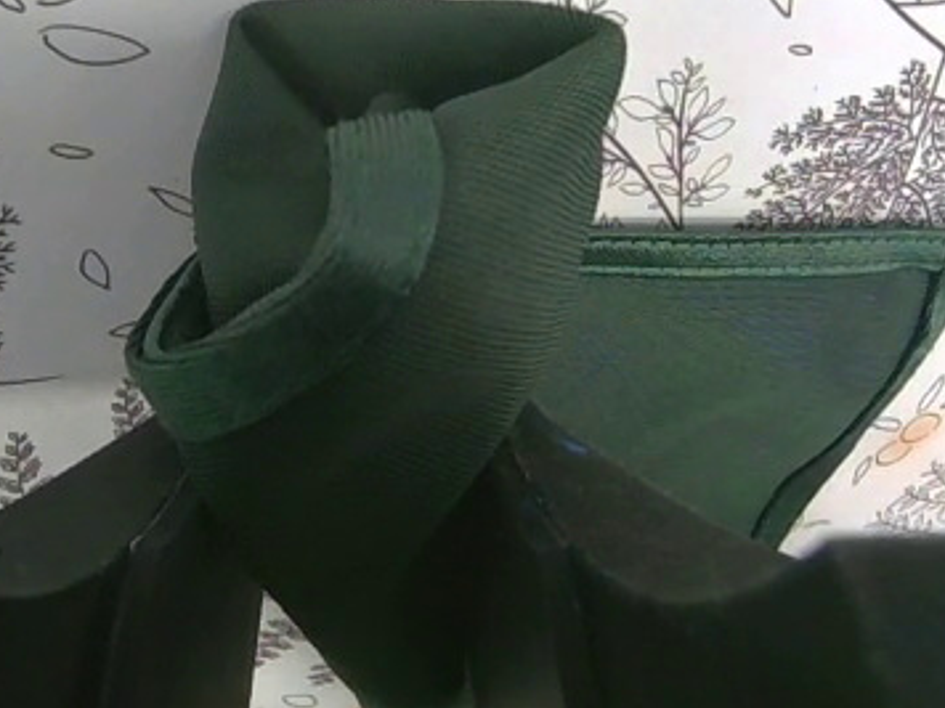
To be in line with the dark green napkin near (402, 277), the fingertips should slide 0.5 centimetres to the right.
